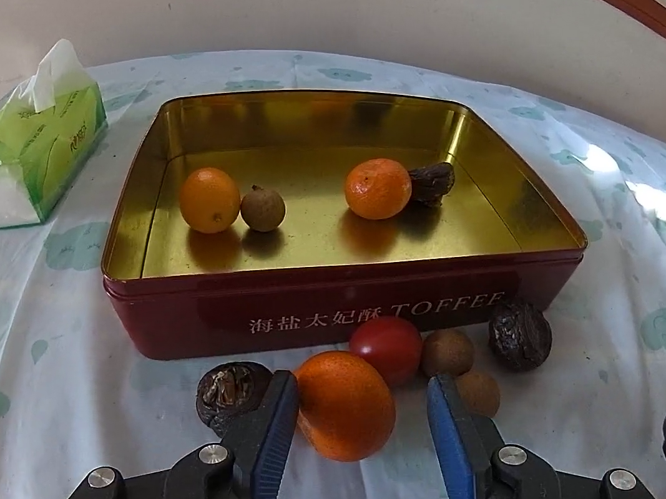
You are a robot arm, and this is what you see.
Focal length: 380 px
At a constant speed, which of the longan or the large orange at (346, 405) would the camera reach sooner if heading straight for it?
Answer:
The large orange
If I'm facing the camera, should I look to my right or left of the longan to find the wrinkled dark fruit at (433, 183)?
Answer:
Left
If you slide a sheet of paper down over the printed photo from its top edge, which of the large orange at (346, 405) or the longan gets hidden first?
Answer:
The longan
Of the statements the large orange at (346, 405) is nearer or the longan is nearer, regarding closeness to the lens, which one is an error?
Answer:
The longan is nearer
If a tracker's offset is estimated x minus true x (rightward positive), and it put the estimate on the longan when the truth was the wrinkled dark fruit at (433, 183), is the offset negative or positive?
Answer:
Negative
